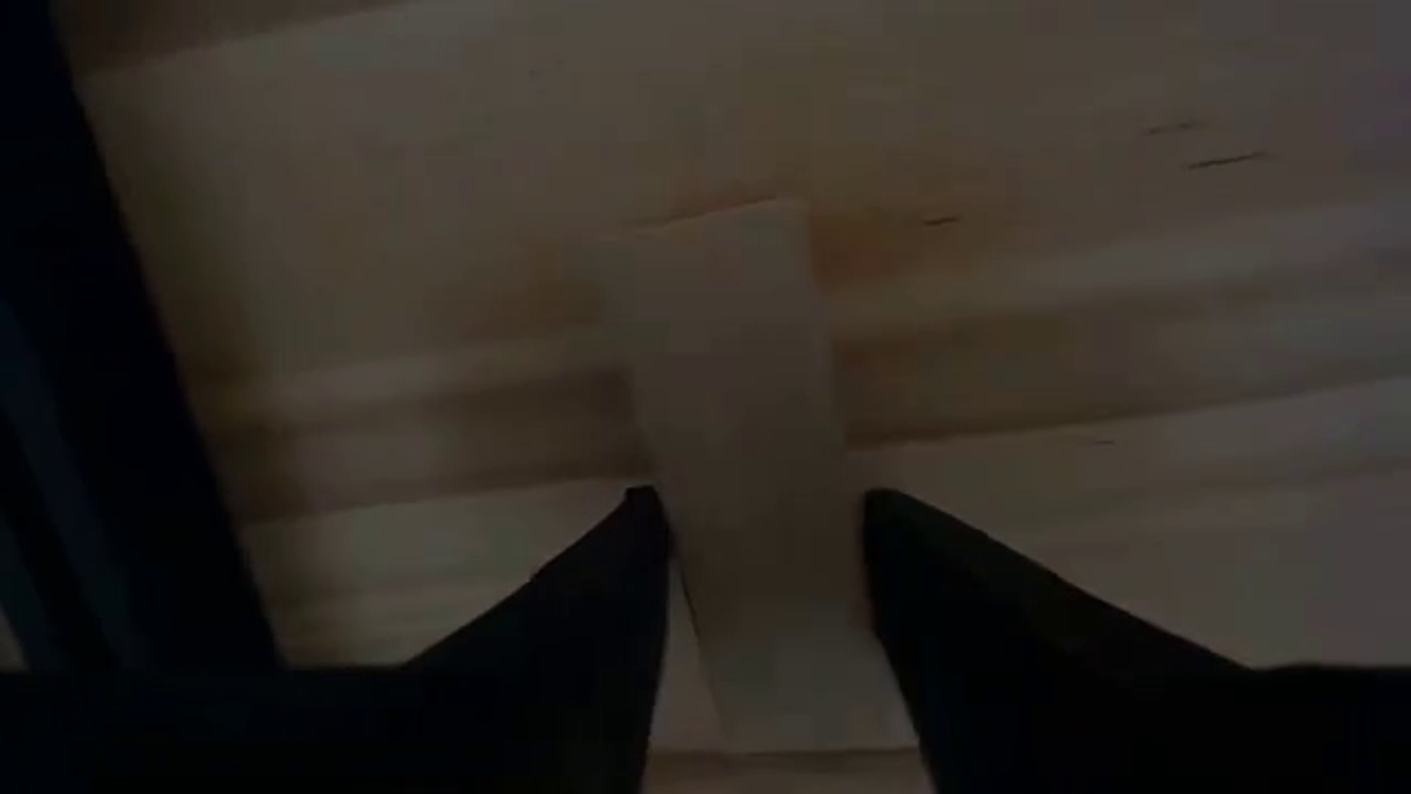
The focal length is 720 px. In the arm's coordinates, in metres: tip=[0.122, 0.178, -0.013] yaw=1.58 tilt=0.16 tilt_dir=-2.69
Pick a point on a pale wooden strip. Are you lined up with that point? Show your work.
Pale wooden strip: pixel (737, 477)
Where the gripper would land: (776, 528)
Error right in the picture ≈ -0.006 m
Error up in the picture ≈ 0.011 m
Picture right, in the arm's axes = (cos(yaw), sin(yaw)) = (cos(1.58), sin(1.58)) = (-0.009, 1.000)
Picture up, in the arm's axes = (-sin(yaw), cos(yaw)) = (-1.000, -0.009)
Move = error right · picture right + error up · picture up = -0.006 · (-0.009, 1.000) + 0.011 · (-1.000, -0.009) = (-0.011, -0.006) m
Target = tip + move = (0.122, 0.178) + (-0.011, -0.006) = (0.111, 0.172) m
Distance to move = √((-0.011)² + (-0.006)²) = 0.013 m
Lined up (within 0.02 m)? 0.013 < 0.02, so yes
